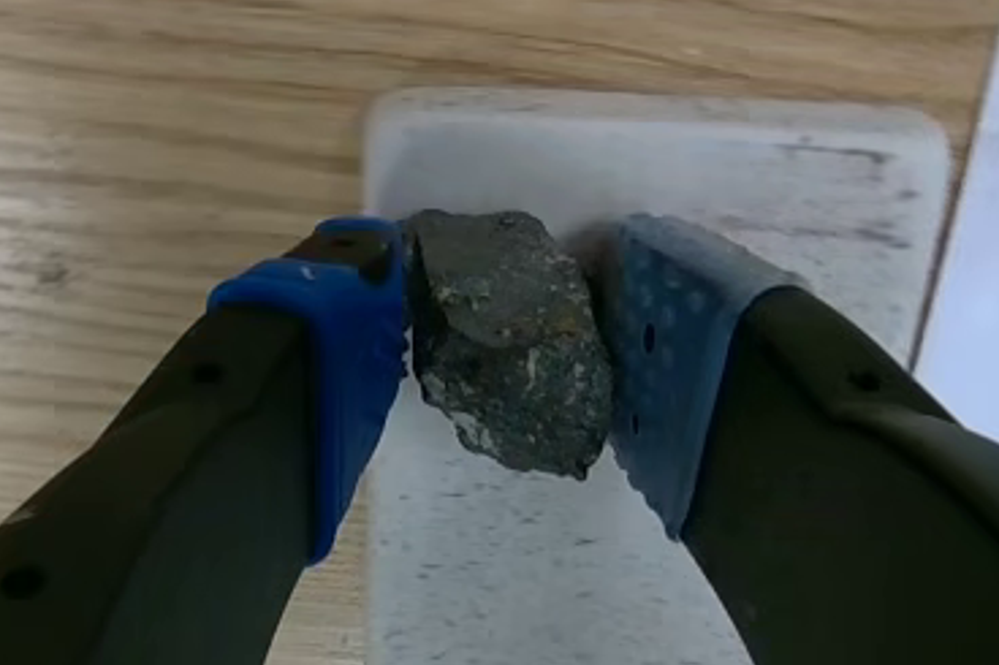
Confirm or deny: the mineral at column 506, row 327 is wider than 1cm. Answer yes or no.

yes

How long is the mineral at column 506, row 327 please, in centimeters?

3.1cm

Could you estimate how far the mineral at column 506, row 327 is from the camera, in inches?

4.7in

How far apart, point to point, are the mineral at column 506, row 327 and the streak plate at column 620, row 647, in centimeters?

4.8cm

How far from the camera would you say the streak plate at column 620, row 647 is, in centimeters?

13.7cm

